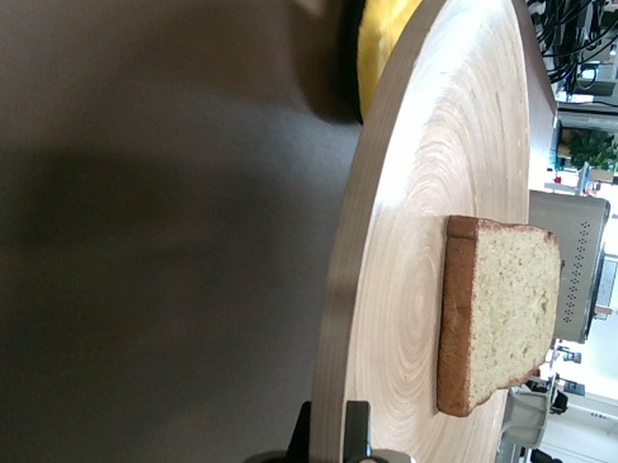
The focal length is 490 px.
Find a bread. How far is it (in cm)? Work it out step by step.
Location: (503, 267)
Edges: (493, 391), (505, 224)
Span in the image = √((505 - 493)² + (391 - 224)²) = 167 px
True span ≈ 10.1 cm
Depth = focal length · true span / span in the image = 490 · 10.1 / 167 = 29.6 cm
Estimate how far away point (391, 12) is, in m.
0.28
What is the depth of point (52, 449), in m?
0.17
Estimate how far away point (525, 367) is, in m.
0.32
